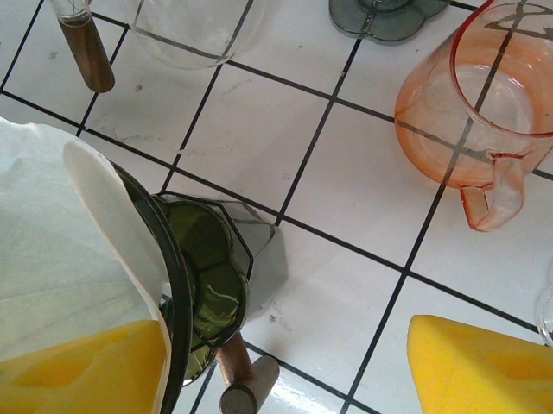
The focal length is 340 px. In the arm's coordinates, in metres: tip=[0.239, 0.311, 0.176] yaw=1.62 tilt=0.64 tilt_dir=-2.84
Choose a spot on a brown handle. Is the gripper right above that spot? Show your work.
Brown handle: at (251, 381)
Going straight down, the gripper lands at: (322, 288)
Gap right in the picture ≈ -0.033 m
Gap up in the picture ≈ -0.041 m
Picture right, in the arm's axes = (cos(yaw), sin(yaw)) = (cos(1.62), sin(1.62)) = (-0.049, 0.999)
Picture up, in the arm's axes = (-sin(yaw), cos(yaw)) = (-0.999, -0.049)
Move = gap right × picture right + gap up × picture up = -0.033 × (-0.049, 0.999) + (-0.041) × (-0.999, -0.049) = (0.043, -0.031) m
New position = tip + move = (0.239, 0.311) + (0.043, -0.031) = (0.282, 0.280) m
Length of the move = √(0.043² + (-0.031)²) = 0.053 m
Lined up (within 0.02 m)? 0.053 ≥ 0.02, so no
